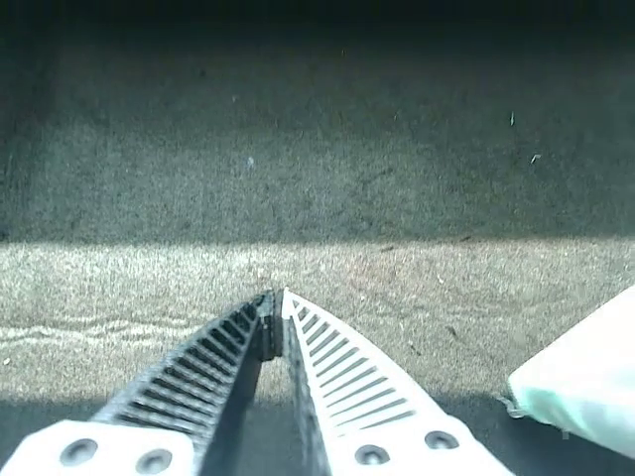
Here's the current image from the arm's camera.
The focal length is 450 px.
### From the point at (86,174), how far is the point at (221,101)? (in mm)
98 millimetres.

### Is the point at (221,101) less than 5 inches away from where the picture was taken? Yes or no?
No.

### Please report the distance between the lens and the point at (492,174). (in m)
0.309 metres.

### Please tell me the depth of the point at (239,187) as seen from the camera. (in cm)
28.7 centimetres.

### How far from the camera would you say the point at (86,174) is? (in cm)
27.9 centimetres.

